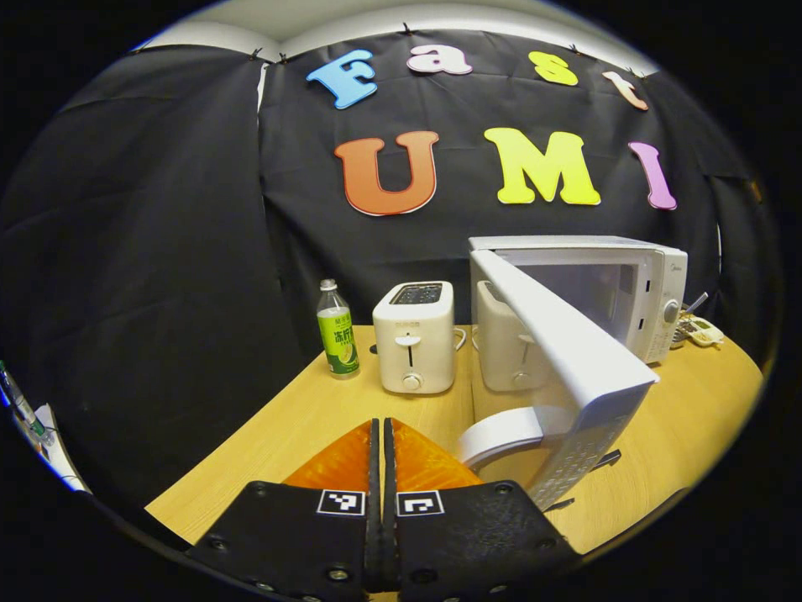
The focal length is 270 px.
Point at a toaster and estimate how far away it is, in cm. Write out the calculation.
Location: (413, 310)
Edges: (375, 338), (454, 337)
Span in the image = √((454 − 375)² + (338 − 337)²) = 79 px
Actual span ≈ 11.6 cm
Distance = focal length × actual span ÷ span in the image = 270 × 11.6 ÷ 79 = 39.6 cm
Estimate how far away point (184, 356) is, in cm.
51.6
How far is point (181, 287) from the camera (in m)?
0.509
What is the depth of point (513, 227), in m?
0.672
